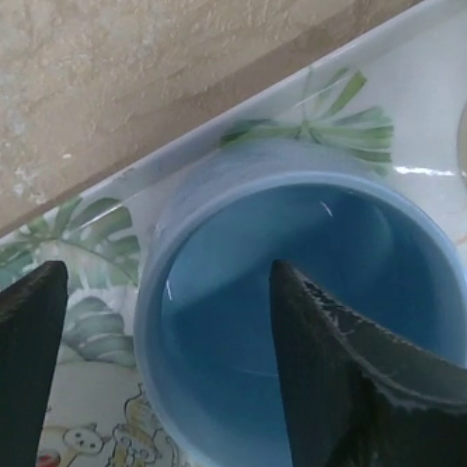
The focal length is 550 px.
Relative to my gripper, is the leaf-patterned tray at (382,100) on the left or the right? -> right
Distance from the jaw tips to the light blue cup along the approach axis? A rough figure will do. -> 1 cm
After going 6 cm forward, am I still short of the leaf-patterned tray? -> yes
does the gripper's pointing line pass within 4 cm of the light blue cup -> no
